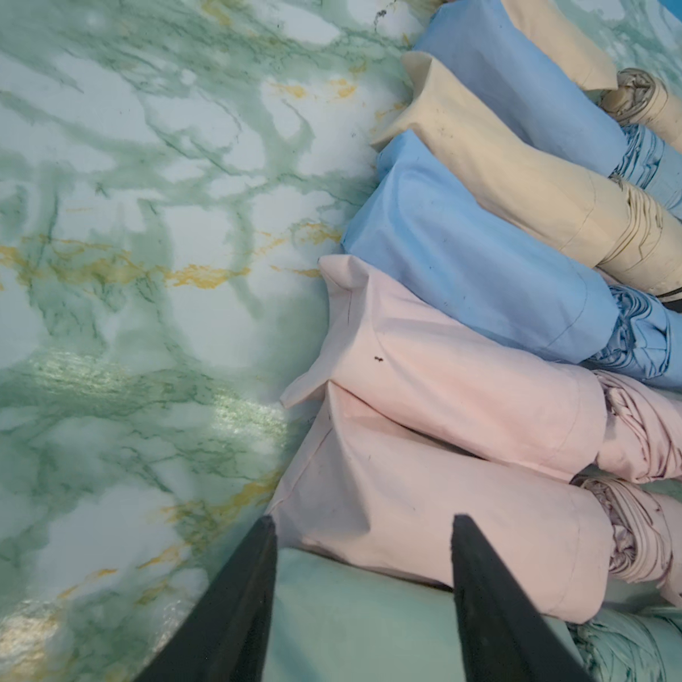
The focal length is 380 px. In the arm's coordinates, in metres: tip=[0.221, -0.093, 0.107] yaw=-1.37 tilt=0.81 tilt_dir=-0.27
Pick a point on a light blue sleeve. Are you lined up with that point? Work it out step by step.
Light blue sleeve: pixel (469, 263)
Going straight down, the gripper lands at: (268, 483)
Offset right in the picture ≈ 0.093 m
Offset up in the picture ≈ 0.102 m
Picture right, in the arm's axes = (cos(yaw), sin(yaw)) = (cos(-1.37), sin(-1.37)) = (0.199, -0.980)
Picture up, in the arm's axes = (-sin(yaw), cos(yaw)) = (0.980, 0.199)
Move = offset right × picture right + offset up × picture up = 0.093 × (0.199, -0.980) + 0.102 × (0.980, 0.199) = (0.118, -0.071) m
Target = tip + move = (0.221, -0.093) + (0.118, -0.071) = (0.339, -0.164) m
Length of the move = √(0.118² + (-0.071)²) = 0.138 m
Lined up (within 0.02 m)? 0.138 ≥ 0.02, so no
